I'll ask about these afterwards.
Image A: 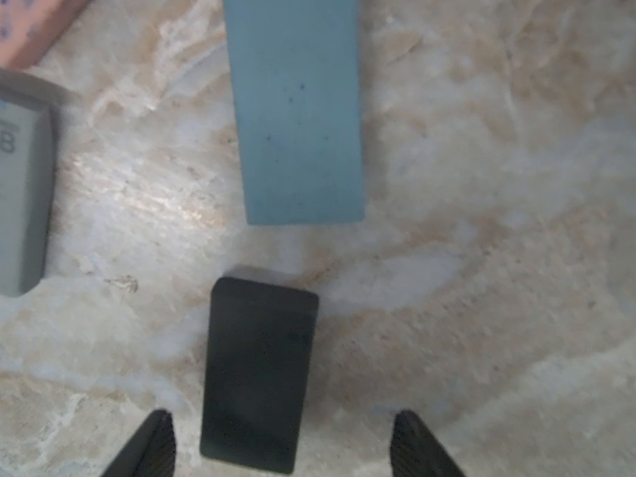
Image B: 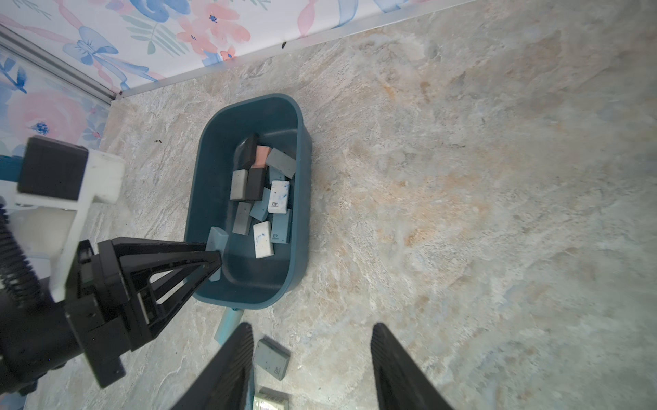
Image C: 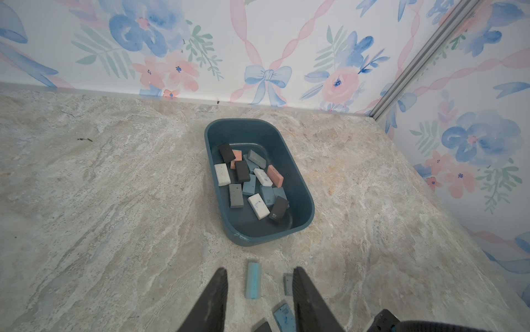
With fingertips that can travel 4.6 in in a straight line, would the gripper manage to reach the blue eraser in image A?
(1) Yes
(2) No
(1)

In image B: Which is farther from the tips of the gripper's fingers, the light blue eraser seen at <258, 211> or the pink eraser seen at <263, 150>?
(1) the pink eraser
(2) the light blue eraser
(1)

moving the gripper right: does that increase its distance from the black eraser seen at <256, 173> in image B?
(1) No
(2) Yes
(2)

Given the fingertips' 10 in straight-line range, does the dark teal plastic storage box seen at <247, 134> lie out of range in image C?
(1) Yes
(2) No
(1)

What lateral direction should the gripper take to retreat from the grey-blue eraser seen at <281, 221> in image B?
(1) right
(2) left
(1)

